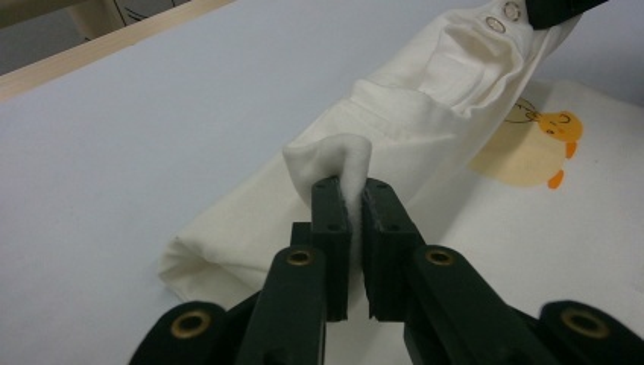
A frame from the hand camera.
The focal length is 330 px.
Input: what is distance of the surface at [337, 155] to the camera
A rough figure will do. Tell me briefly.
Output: The camera sees the surface at [337, 155] at a depth of 11 centimeters.
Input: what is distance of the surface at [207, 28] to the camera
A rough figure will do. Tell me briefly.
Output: The camera sees the surface at [207, 28] at a depth of 34 centimeters.
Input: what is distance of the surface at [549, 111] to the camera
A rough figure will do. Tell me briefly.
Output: The camera sees the surface at [549, 111] at a depth of 24 centimeters.
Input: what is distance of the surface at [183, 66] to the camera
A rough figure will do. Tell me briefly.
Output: The camera sees the surface at [183, 66] at a depth of 29 centimeters.
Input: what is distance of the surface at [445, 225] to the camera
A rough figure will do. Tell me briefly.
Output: The camera sees the surface at [445, 225] at a depth of 18 centimeters.
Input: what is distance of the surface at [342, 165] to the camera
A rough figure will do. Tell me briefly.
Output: The camera sees the surface at [342, 165] at a depth of 11 centimeters.
